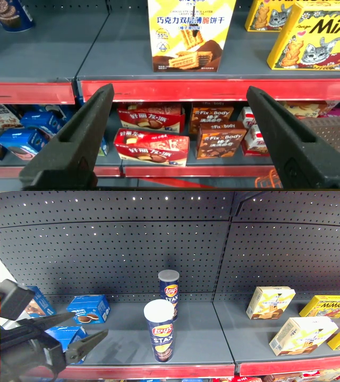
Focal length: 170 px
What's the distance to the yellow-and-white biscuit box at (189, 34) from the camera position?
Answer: ~9.5 in
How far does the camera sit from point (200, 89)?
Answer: ~11.1 in
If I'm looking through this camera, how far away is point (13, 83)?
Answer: ~11.3 in
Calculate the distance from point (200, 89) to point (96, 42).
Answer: ~9.5 in
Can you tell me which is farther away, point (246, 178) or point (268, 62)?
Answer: Point (246, 178)
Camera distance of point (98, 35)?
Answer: ~15.0 in
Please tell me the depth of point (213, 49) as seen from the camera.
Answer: ~10.1 in
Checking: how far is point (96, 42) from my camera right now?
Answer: ~14.2 in
